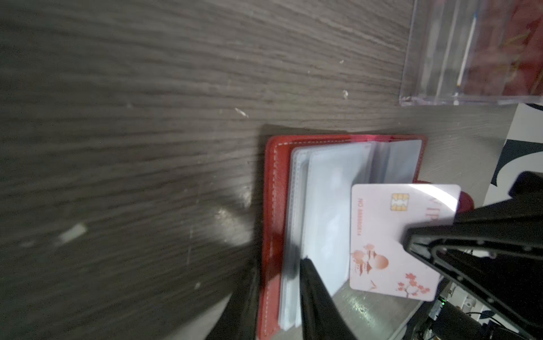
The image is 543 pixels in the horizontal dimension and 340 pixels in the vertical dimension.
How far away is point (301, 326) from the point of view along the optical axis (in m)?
0.136

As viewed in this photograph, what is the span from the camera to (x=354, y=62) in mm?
99

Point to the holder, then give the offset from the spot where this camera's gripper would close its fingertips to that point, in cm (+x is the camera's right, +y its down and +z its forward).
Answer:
[273, 206], offset (-0.1, -3.3, -0.8)

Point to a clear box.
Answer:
[440,59]

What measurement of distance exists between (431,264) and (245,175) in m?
0.118

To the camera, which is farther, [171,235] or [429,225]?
[429,225]

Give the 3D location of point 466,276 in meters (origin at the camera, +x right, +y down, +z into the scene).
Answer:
(0.104, 0.058, 0.103)

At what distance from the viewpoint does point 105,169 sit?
2.18 inches

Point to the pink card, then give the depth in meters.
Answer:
(379,229), 0.116 meters

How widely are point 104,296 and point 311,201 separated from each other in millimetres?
84

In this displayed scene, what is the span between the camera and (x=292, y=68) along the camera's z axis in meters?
0.080

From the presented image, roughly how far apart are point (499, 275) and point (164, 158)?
0.172 meters

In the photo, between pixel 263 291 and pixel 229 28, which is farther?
pixel 263 291

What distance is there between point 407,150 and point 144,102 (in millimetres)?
151

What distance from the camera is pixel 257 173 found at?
8.4cm

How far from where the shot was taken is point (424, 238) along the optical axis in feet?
0.351

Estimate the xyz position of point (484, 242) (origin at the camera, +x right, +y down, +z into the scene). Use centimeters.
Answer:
(10.6, 3.8, 9.7)

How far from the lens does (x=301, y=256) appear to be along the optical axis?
0.098m

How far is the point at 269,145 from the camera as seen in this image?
3.15 inches

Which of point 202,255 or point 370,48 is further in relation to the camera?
point 370,48
